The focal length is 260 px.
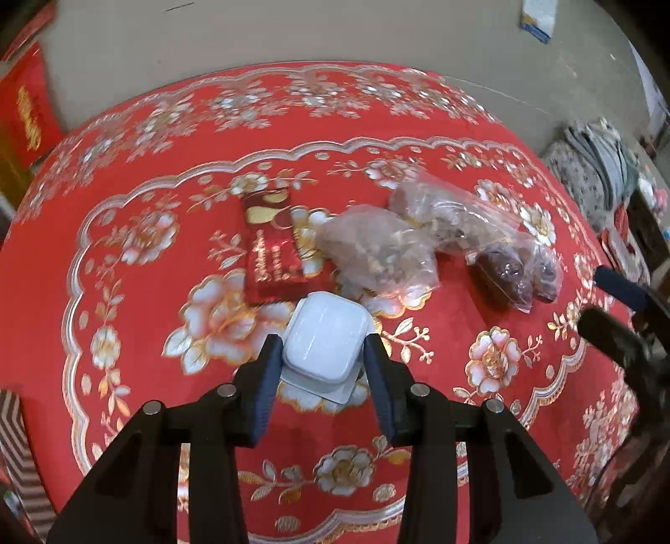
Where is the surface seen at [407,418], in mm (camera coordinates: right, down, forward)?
(26, 44, 67)

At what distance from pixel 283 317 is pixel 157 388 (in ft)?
0.277

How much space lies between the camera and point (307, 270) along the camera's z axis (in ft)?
0.504

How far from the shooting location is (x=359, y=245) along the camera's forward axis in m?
0.121

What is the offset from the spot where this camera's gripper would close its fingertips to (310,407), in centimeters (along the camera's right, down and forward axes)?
(-0.5, 3.2, -1.4)

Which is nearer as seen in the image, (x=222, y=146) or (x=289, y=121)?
(x=222, y=146)

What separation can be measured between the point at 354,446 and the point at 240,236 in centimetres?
14.1

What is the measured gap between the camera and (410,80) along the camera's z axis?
1.177 ft

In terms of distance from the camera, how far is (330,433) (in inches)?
4.38

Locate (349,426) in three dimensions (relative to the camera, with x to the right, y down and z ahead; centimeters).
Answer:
(1.3, 7.6, 11.3)

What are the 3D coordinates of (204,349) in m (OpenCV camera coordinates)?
(-0.064, 0.040, 0.125)

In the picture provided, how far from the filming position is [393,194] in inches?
6.25

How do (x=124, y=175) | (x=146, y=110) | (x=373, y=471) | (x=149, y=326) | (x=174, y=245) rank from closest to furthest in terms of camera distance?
1. (x=373, y=471)
2. (x=149, y=326)
3. (x=174, y=245)
4. (x=124, y=175)
5. (x=146, y=110)

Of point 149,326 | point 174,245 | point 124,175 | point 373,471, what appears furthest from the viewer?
point 124,175

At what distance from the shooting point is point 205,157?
200 mm

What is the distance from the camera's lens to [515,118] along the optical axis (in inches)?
23.04

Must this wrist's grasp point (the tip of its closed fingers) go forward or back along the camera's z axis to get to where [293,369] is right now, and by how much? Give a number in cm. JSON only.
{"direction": "back", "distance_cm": 1.8}

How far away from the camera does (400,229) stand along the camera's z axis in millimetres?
123

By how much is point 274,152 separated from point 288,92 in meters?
0.151

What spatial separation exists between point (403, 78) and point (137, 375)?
0.549m

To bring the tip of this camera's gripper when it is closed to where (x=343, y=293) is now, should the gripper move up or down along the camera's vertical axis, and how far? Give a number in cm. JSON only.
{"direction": "up", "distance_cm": 2.4}

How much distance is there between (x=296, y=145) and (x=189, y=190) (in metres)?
0.103

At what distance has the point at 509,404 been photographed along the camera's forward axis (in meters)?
0.119

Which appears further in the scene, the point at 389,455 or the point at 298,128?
the point at 298,128

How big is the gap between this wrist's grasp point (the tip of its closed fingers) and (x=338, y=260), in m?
0.043

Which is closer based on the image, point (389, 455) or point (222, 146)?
point (389, 455)

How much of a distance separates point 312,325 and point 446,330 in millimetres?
84
